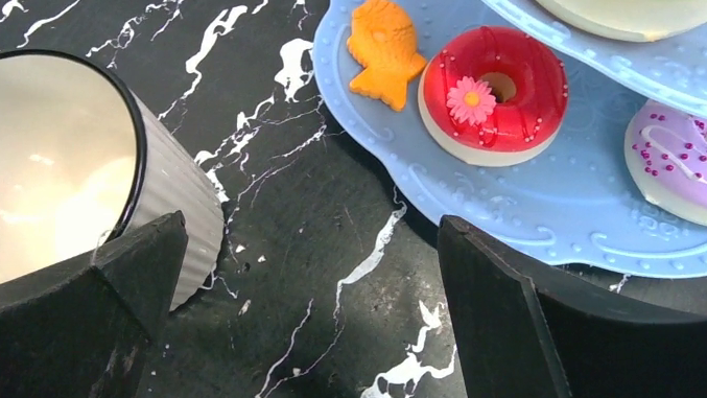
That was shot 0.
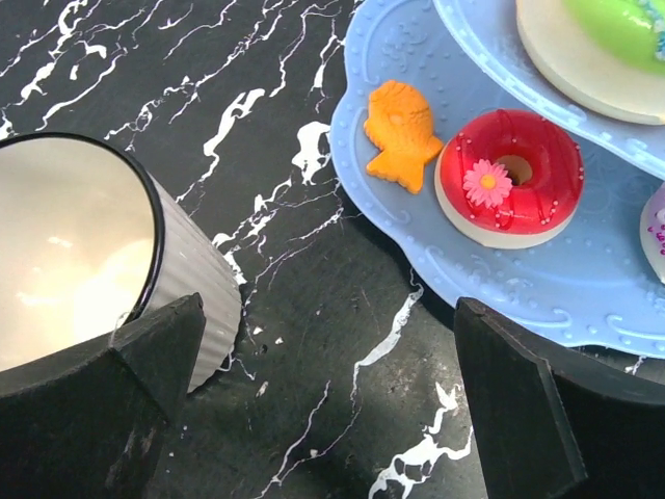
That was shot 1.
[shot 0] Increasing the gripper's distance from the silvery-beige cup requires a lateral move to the right.
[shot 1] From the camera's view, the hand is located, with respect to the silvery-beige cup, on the right.
